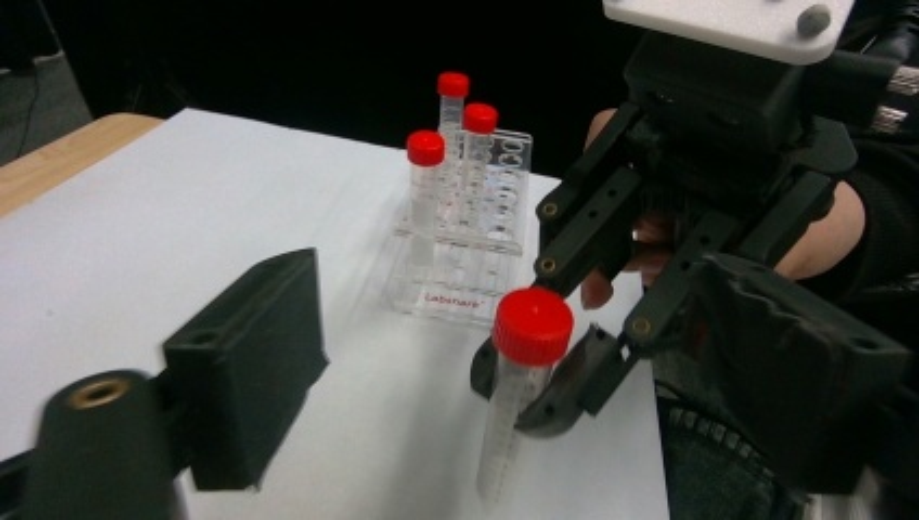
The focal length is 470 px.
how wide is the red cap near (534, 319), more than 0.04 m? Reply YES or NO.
NO.
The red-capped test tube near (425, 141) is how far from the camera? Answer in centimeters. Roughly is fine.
26 cm.
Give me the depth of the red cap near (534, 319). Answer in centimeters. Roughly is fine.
13 cm.
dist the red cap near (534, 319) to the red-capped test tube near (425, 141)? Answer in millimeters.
158 mm.
